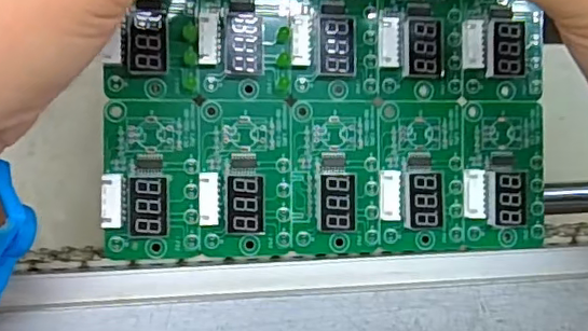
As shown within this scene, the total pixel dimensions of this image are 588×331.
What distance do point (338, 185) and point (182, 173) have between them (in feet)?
0.204

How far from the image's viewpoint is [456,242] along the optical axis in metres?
0.259

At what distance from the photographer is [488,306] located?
251 millimetres

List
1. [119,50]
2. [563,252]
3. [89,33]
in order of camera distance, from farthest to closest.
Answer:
[563,252] > [119,50] > [89,33]

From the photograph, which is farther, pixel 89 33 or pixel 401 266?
pixel 401 266

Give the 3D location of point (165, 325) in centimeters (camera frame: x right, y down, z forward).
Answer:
(-4.8, 6.0, 23.2)

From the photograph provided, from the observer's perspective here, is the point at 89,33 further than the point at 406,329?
No

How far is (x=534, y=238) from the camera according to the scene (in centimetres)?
26.3

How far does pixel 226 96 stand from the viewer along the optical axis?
0.242m

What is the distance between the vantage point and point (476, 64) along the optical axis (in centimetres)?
25.2

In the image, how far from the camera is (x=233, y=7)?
0.241 meters

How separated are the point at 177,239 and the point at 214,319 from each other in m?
0.034

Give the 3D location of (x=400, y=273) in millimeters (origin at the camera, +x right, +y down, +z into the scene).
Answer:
(44, 43, 247)

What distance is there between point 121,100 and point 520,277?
0.587ft

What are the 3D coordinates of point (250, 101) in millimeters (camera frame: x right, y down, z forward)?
(-17, -26, 244)

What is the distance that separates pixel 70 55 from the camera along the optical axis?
150mm

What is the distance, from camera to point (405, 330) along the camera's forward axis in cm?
24.5

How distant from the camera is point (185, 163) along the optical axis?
0.241 meters

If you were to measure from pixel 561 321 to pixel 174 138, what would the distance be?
0.177 metres

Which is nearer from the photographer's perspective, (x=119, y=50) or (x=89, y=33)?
(x=89, y=33)

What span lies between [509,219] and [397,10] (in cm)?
10.0

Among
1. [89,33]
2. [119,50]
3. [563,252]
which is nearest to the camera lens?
[89,33]
